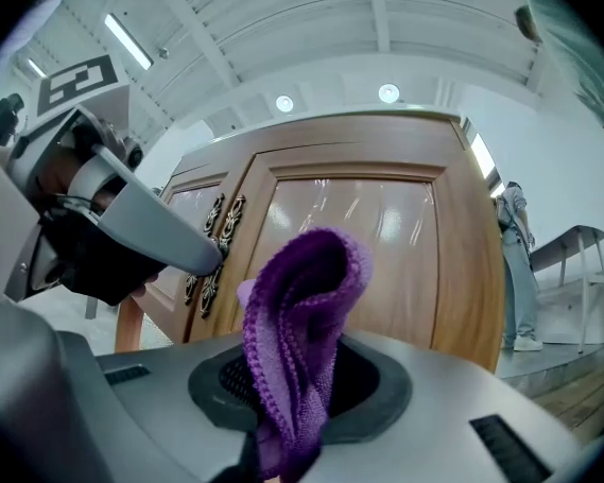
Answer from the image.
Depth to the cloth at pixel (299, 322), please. 69 mm
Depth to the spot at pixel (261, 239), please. 161 mm
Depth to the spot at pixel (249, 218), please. 171 mm
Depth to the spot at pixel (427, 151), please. 135 mm
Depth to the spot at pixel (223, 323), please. 135 mm
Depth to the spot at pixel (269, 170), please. 193 mm
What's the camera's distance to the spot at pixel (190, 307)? 149 mm
